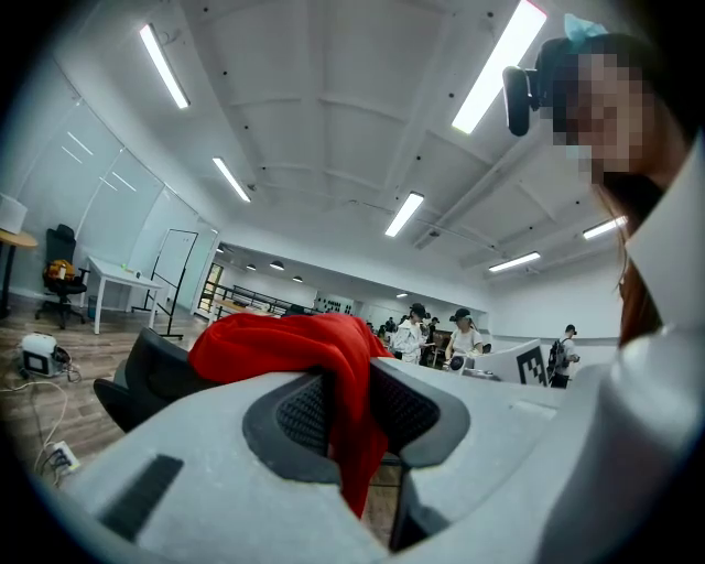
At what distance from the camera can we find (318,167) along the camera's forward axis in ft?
9.805

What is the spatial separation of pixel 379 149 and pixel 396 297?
166.84 inches

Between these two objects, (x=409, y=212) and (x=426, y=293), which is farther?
(x=426, y=293)

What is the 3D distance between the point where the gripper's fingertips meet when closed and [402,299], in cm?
555.9

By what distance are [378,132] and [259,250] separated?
3.836m

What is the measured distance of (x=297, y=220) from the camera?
430.9 centimetres

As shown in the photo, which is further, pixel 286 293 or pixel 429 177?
pixel 286 293

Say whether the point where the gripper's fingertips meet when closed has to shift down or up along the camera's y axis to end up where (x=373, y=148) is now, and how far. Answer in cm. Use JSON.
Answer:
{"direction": "up", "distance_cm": 225.5}

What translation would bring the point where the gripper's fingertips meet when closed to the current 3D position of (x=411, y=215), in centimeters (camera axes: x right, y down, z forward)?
(90.3, -103.6, 230.0)

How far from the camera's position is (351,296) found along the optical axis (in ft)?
17.301

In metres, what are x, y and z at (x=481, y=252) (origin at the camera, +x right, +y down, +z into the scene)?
(3.517, -0.702, 3.836)

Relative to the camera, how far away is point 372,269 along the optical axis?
4.332 metres

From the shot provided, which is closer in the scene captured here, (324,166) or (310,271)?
(324,166)

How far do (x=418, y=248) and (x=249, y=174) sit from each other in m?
4.725

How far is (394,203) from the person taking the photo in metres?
3.342

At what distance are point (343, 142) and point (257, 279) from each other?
4.684 m

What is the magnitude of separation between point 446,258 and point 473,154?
324.1 centimetres

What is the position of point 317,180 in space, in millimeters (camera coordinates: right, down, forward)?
(-769, -2173, 3311)

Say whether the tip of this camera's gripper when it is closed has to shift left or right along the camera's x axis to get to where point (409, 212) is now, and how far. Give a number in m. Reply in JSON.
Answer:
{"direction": "right", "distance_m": 0.840}

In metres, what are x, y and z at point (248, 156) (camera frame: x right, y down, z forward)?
(-2.150, -2.513, 2.637)

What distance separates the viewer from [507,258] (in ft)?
10.598

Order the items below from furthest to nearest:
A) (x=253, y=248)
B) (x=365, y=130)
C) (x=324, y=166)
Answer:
(x=253, y=248)
(x=324, y=166)
(x=365, y=130)

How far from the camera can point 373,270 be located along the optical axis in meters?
4.331

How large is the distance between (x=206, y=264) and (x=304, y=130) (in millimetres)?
4138

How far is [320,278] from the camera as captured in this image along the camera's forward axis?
521.7cm

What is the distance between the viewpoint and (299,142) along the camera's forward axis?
97.68 inches

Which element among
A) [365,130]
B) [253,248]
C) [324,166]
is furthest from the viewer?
[253,248]
